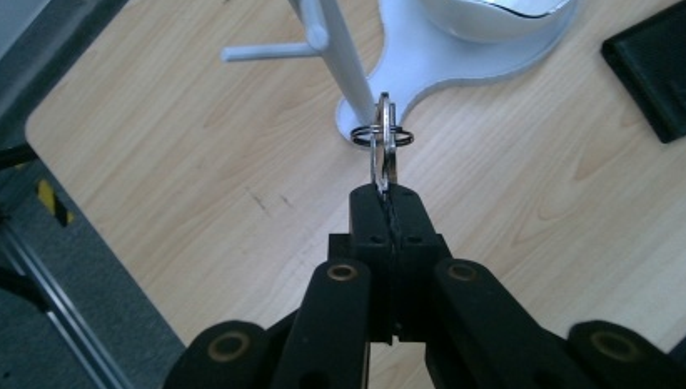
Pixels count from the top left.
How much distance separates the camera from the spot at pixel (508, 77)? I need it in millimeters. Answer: About 306 millimeters from the camera.
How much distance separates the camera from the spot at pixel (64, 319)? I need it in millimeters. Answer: About 1064 millimeters from the camera.
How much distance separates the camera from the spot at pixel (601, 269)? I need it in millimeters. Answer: About 278 millimeters from the camera.
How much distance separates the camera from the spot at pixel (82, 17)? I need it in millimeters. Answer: About 1194 millimeters from the camera.
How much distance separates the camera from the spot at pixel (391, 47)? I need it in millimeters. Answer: About 321 millimeters from the camera.
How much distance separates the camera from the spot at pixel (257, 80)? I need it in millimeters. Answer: About 360 millimeters from the camera.
